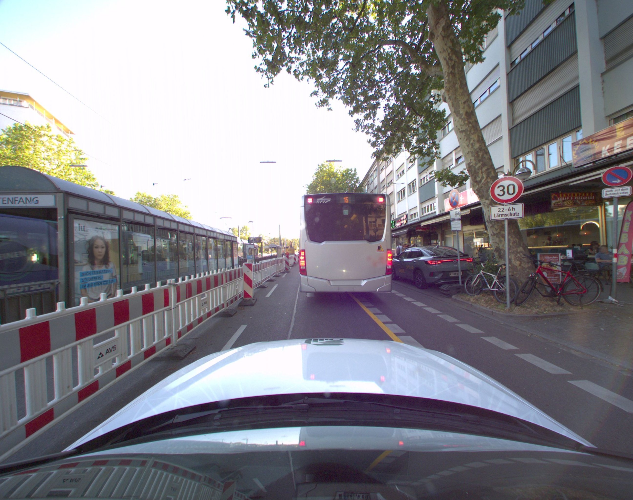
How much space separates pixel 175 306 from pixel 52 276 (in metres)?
5.64

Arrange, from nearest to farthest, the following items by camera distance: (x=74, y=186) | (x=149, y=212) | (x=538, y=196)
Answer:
(x=74, y=186)
(x=149, y=212)
(x=538, y=196)

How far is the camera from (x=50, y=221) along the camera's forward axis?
248 inches

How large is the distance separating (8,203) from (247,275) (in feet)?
15.6

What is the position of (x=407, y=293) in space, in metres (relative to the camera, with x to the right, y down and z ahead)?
(3.04, 1.54, 8.28)

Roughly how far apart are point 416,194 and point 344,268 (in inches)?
825

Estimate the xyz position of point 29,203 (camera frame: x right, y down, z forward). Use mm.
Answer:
(-5435, -823, 4424)

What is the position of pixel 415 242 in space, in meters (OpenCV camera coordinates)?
(9.95, -0.68, 24.87)

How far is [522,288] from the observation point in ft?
19.0

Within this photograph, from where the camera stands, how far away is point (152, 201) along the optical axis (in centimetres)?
5930

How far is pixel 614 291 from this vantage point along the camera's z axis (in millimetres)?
6467

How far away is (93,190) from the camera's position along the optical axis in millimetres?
5600

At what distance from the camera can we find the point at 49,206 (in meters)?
4.50

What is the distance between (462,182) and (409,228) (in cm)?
1498

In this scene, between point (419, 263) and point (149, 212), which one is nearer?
point (149, 212)

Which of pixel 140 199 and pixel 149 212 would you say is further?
pixel 140 199

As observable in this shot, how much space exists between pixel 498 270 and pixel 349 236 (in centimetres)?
392

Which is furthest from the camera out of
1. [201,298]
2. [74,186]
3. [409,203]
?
[409,203]

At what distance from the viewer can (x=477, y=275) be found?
6661 mm

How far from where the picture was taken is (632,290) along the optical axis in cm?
646

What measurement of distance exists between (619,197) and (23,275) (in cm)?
1736

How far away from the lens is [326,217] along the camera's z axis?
6329mm
